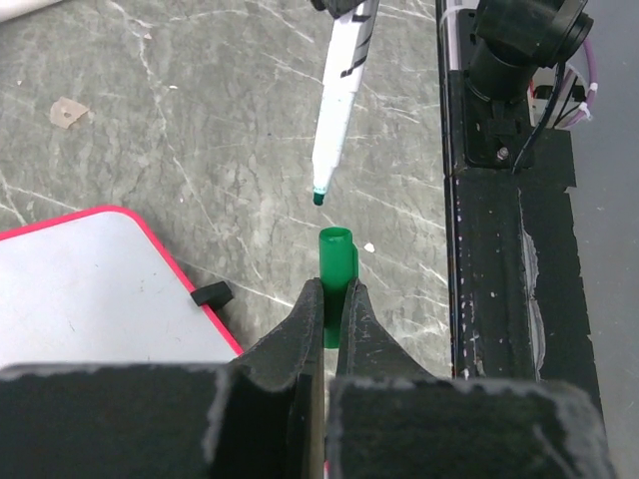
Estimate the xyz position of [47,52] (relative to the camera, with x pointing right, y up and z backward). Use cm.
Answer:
(-28.3, 19.6, -47.6)

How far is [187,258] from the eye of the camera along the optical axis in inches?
15.65

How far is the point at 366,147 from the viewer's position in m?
0.431

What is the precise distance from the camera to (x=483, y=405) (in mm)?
32

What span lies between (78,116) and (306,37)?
24.7cm

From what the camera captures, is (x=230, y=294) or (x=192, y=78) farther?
(x=192, y=78)

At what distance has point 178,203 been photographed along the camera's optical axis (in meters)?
0.415

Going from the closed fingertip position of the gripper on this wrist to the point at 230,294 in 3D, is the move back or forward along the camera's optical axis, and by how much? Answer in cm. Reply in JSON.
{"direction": "forward", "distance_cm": 22.0}

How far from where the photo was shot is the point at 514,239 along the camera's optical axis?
1.288 feet

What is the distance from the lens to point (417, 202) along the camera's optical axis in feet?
1.346

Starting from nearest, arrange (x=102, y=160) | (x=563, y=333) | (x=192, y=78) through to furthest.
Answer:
(x=563, y=333)
(x=102, y=160)
(x=192, y=78)

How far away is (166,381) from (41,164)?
0.476m

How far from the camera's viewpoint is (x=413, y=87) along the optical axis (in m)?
0.454

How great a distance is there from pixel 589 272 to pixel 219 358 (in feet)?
1.099

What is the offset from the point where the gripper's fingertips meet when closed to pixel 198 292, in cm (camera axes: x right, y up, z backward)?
(-10.2, -2.4, -20.0)

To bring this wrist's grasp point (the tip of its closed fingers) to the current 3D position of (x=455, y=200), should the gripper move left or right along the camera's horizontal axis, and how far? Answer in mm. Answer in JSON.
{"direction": "right", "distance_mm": 125}

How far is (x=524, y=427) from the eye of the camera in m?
0.031

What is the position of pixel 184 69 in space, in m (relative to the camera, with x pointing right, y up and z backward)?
(-0.140, 0.178, -0.466)

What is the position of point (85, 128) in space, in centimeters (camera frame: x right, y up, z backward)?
(-22.9, 11.0, -44.5)

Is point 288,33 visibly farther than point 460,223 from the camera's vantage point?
Yes

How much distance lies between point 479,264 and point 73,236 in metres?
0.339

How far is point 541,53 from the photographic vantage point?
33.2 cm

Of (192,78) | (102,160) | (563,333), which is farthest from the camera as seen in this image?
(192,78)

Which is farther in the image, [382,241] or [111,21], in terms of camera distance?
[111,21]

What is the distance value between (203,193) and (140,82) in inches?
5.77

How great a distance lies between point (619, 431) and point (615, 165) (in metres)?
0.256

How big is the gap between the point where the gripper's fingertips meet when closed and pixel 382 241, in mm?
255
